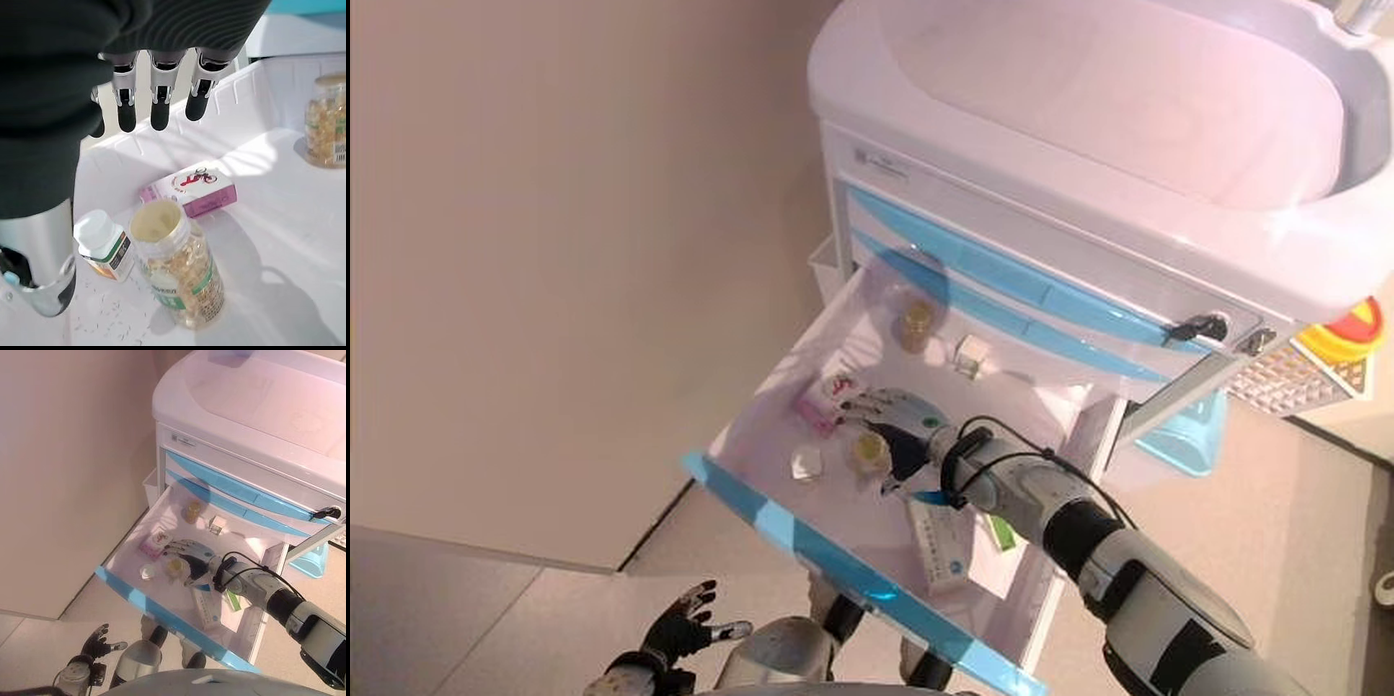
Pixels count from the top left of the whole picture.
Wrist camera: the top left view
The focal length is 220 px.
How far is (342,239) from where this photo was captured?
207 millimetres

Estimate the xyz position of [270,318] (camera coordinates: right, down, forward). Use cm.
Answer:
(7.0, 10.5, 16.9)

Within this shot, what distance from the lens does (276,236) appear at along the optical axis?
22.5 cm

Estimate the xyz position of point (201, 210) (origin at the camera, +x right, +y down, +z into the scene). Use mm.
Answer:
(34, 46, 274)

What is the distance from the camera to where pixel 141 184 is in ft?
1.031

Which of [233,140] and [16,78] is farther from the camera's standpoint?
[233,140]

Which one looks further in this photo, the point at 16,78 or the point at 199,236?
the point at 199,236

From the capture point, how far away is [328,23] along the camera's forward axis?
0.816 ft

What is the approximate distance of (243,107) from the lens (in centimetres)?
33.8

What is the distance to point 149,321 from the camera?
0.612ft

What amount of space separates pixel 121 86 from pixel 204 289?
0.480ft

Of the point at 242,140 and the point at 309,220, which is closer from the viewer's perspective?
the point at 309,220

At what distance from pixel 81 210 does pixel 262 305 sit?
227 mm

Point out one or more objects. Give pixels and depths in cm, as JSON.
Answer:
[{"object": "pink box", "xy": [191, 190], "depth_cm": 27.9}]

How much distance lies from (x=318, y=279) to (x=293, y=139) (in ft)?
0.718

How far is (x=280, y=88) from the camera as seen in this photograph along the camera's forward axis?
0.340m

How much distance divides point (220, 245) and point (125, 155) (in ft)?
0.543

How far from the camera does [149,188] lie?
303 millimetres
